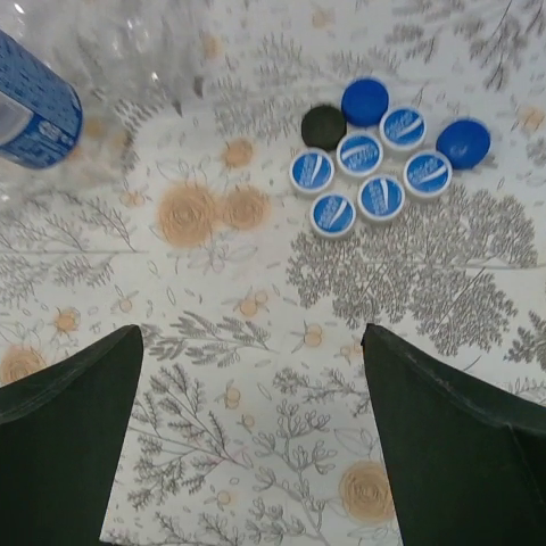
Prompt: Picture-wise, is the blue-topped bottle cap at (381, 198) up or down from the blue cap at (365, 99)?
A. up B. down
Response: B

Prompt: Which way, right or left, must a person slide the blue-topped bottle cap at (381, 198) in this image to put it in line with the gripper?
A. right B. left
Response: B

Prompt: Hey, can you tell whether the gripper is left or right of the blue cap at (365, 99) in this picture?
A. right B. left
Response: B

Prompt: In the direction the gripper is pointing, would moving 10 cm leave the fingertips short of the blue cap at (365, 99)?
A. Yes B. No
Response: A

